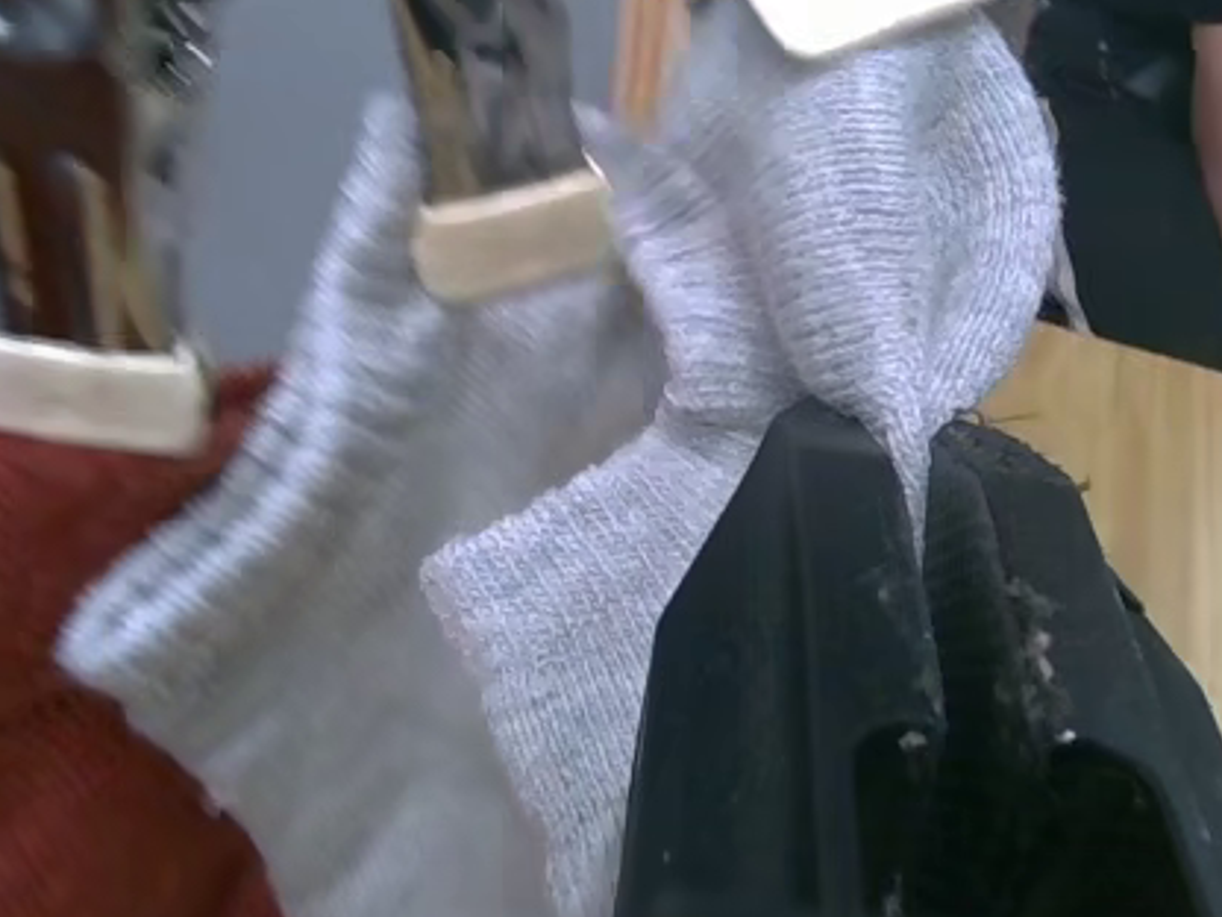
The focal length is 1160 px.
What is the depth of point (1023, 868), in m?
0.06
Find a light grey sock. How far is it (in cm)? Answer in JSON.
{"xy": [832, 224], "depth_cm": 9.0}
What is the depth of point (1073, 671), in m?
0.07
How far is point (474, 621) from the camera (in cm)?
9.6
